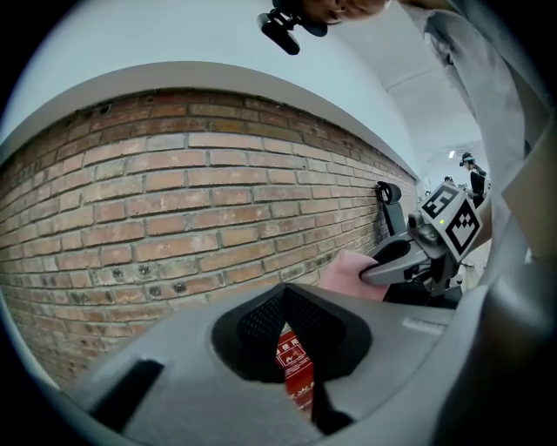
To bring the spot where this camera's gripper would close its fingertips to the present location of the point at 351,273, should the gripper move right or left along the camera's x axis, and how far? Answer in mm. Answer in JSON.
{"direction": "right", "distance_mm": 104}

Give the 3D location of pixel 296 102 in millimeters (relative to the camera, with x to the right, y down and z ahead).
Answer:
(60, -452, 393)

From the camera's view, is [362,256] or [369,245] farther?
[369,245]

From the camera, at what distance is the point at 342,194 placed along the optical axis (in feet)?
2.013

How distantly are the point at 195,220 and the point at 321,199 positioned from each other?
0.469 metres

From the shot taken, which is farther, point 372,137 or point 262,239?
point 372,137

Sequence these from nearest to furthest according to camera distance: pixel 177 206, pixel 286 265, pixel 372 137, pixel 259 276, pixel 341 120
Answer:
pixel 177 206
pixel 259 276
pixel 286 265
pixel 341 120
pixel 372 137

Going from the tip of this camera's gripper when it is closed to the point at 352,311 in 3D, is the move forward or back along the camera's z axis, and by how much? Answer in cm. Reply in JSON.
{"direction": "back", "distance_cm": 5.6}

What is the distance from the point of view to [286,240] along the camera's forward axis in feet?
1.496

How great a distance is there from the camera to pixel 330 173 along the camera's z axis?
572mm

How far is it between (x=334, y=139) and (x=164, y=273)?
2.911ft

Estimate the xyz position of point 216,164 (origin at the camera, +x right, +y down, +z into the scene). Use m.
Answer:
(-0.185, -0.166, 0.339)

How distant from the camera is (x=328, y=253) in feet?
1.851

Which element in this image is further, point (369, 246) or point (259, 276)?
point (369, 246)

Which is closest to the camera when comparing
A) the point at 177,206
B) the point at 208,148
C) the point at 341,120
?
the point at 177,206

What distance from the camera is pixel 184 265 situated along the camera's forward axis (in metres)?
0.300

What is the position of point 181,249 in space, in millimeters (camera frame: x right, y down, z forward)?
(-264, 74, 298)

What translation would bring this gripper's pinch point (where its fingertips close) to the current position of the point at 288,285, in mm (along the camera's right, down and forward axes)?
(-1, 0, -6)

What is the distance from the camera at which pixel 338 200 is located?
1.963 ft

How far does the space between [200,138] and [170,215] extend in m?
0.237

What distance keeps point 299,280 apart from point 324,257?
0.150 m

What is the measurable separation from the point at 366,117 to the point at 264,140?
63.8 centimetres

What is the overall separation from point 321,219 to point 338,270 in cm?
36.9

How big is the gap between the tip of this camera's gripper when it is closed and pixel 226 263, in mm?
305

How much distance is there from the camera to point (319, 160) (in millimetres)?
540

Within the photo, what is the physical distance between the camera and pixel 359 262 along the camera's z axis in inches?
7.20

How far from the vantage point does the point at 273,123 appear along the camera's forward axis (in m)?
0.427
